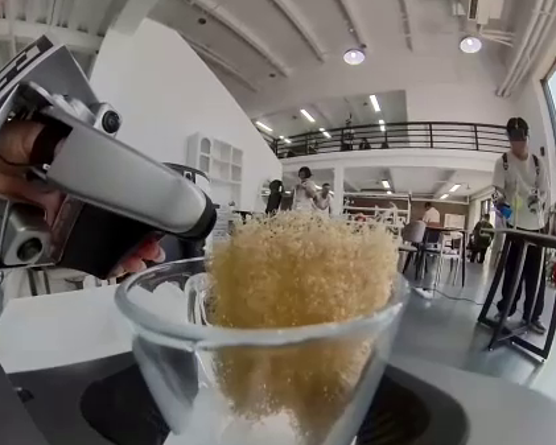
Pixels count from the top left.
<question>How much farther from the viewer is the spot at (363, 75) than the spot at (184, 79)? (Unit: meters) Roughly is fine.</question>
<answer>Roughly 2.7 metres farther from the camera.</answer>
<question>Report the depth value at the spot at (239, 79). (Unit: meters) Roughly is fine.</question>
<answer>It's about 6.5 metres away.</answer>
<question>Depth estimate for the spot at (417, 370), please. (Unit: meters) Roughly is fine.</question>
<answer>About 0.7 metres from the camera.</answer>
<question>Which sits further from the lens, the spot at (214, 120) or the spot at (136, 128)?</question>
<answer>I think the spot at (214, 120).</answer>
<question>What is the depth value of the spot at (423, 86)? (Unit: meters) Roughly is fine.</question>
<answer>Roughly 4.6 metres.</answer>
